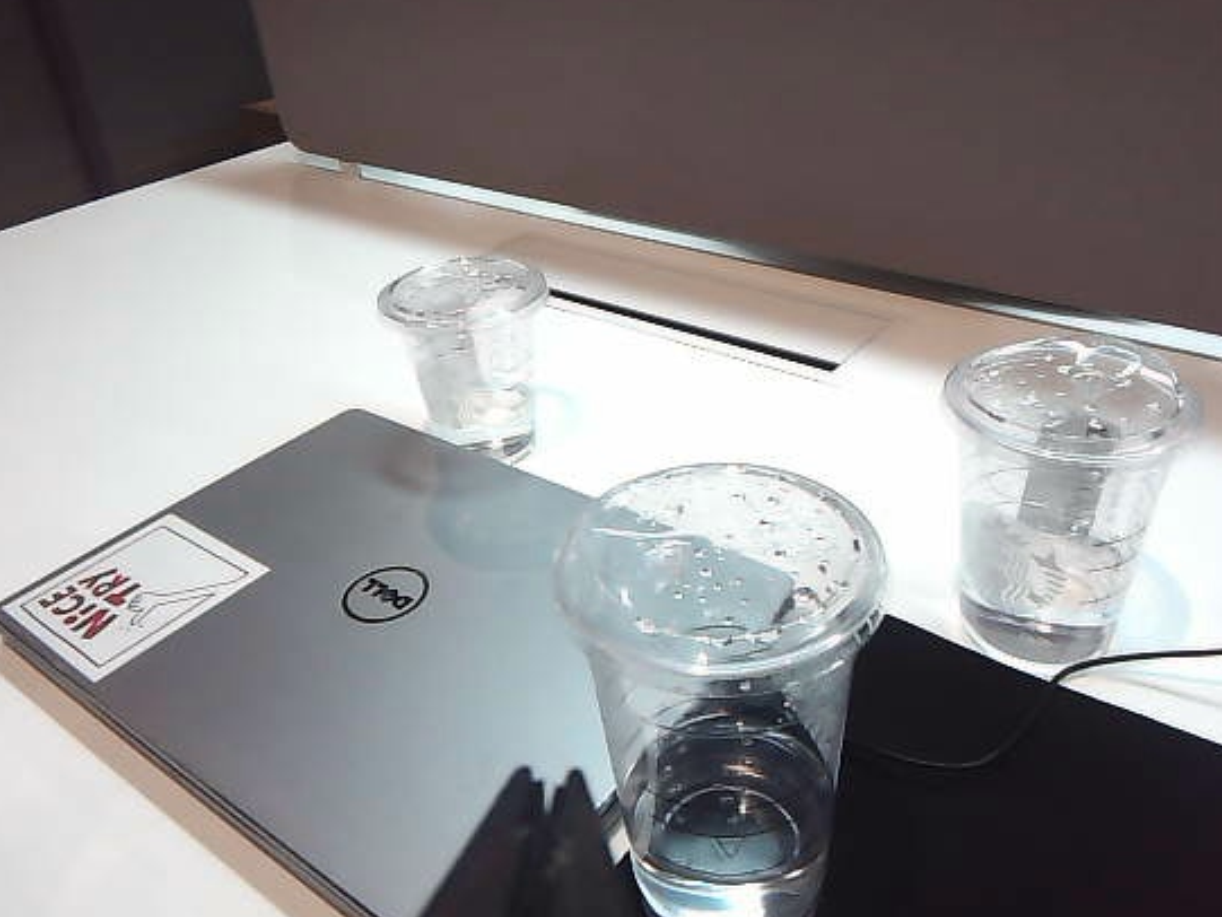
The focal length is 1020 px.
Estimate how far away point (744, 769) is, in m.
0.29
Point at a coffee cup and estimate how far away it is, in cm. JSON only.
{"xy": [719, 712], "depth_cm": 27.3}
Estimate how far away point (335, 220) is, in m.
1.03
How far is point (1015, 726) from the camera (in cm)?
41.7
